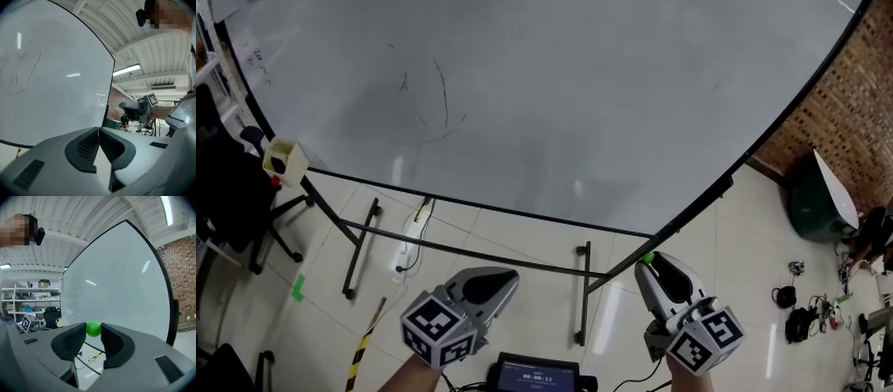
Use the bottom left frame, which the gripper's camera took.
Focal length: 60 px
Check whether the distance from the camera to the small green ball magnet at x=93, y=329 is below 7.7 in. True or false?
True.

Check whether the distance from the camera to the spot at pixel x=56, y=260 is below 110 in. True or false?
True.

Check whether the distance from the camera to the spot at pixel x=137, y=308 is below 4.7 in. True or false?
False.

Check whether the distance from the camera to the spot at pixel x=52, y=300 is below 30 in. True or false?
False.

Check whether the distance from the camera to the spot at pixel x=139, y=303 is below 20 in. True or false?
True.

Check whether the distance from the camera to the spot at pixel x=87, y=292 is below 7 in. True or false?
False.

